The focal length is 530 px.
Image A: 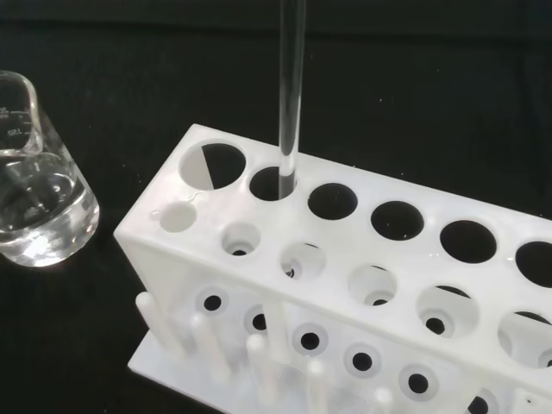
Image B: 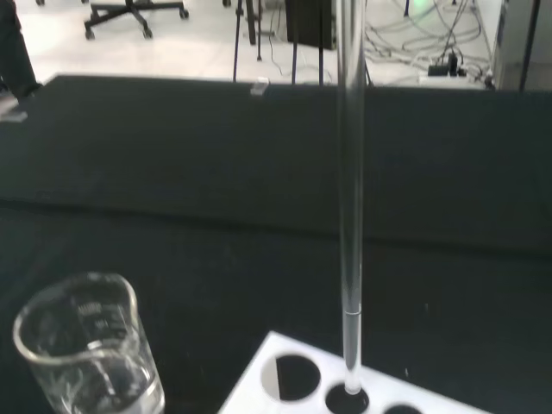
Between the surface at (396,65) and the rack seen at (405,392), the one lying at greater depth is the surface at (396,65).
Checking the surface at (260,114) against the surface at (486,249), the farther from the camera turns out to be the surface at (260,114).
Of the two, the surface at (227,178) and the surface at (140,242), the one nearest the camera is the surface at (140,242).
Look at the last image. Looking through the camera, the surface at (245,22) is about 131.1 in away.
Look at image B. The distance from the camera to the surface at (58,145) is 26.3 in.
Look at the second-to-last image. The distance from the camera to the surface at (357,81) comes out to 15.8 in.
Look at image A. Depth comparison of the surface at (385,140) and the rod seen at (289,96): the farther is the surface at (385,140).
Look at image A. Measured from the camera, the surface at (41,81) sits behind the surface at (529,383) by 10.1 in.
